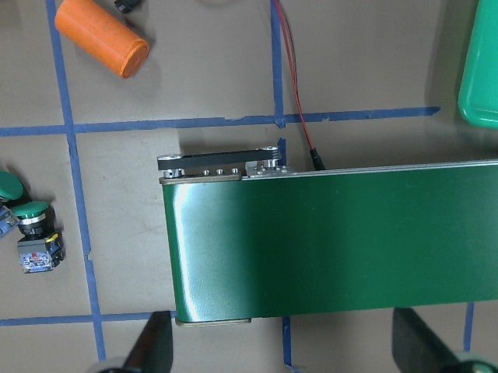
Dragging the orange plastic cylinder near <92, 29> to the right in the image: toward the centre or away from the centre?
toward the centre

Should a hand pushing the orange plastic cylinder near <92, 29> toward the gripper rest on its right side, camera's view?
no

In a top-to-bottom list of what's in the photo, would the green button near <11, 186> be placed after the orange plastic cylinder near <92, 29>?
yes

